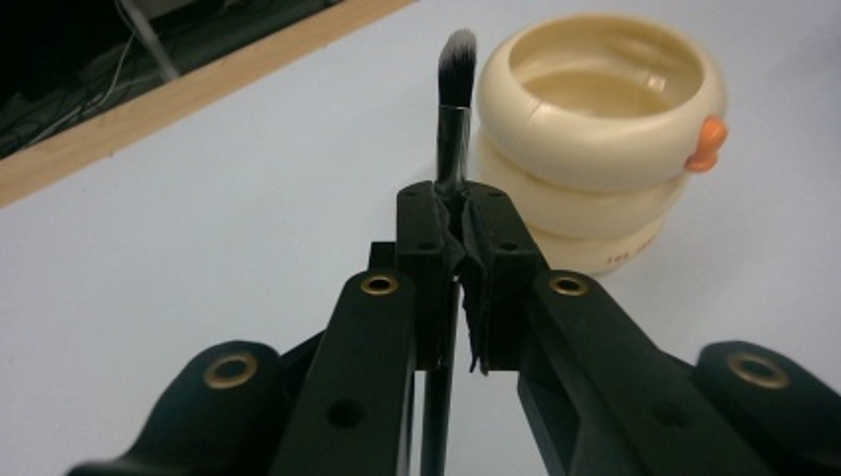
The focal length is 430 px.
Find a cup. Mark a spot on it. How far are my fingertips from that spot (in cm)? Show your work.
Where the fingertips would meet: at (459, 246), depth ≈ 11.2 cm
Cup: at (596, 149), depth ≈ 16.4 cm
Forward = object depth - fingertip depth = 16.4 - 11.2 = 5.2 cm
Right of the fingertips ≈ 5.7 cm
Down from the fingertips ≈ -3.6 cm
Distance = √(forward² + right² + down²) = √(5.2² + 5.7² + (-3.6)²) = 8.5 cm
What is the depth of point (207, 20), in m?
1.911
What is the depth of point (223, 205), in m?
0.288
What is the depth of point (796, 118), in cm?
29.4
